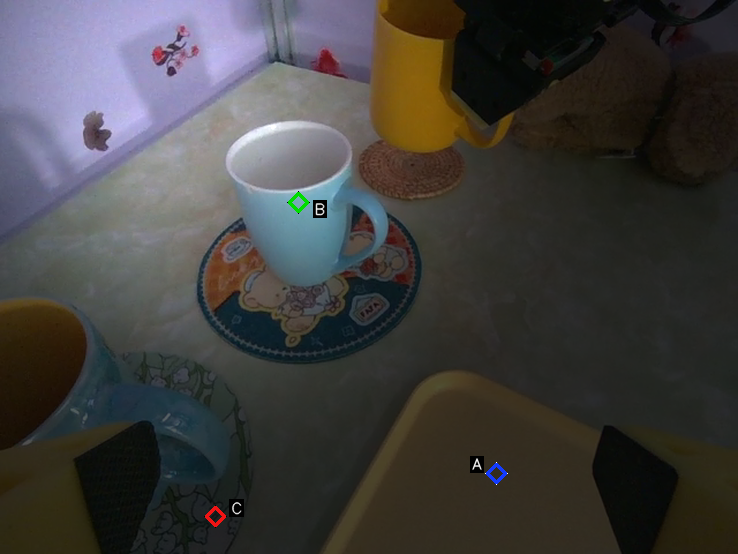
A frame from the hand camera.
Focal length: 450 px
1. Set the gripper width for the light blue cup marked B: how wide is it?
Around 8.0 centimeters
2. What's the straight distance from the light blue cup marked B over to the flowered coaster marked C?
Around 18.6 centimeters
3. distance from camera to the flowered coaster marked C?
Around 25.0 centimeters
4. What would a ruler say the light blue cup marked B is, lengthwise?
Around 12.1 centimeters
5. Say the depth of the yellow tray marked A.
Around 26.1 centimeters
